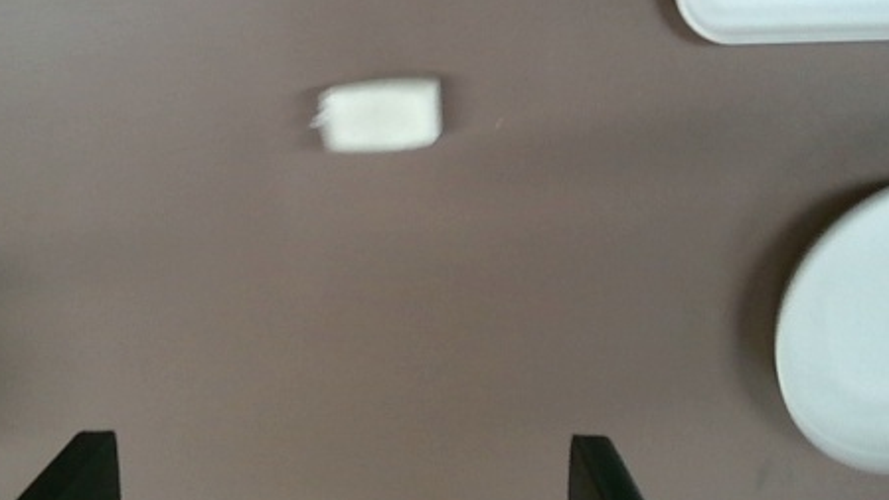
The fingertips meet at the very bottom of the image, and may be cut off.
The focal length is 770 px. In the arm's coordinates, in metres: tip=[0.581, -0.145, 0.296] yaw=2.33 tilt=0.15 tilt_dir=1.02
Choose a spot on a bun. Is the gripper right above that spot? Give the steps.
Bun: at (384, 113)
Where the gripper would land: (353, 174)
Offset right in the image ≈ 0.018 m
Offset up in the image ≈ 0.041 m
Image right, in the arm's axes = (cos(yaw), sin(yaw)) = (cos(2.33), sin(2.33)) = (-0.688, 0.725)
Image up, in the arm's axes = (-sin(yaw), cos(yaw)) = (-0.725, -0.688)
Move = offset right · image right + offset up · image up = 0.018 · (-0.688, 0.725) + 0.041 · (-0.725, -0.688) = (-0.042, -0.015) m
New position = tip + move = (0.581, -0.145) + (-0.042, -0.015) = (0.539, -0.160) m
Distance to move = √((-0.042)² + (-0.015)²) = 0.045 m
Lined up (within 0.02 m)? 0.045 ≥ 0.02, so no
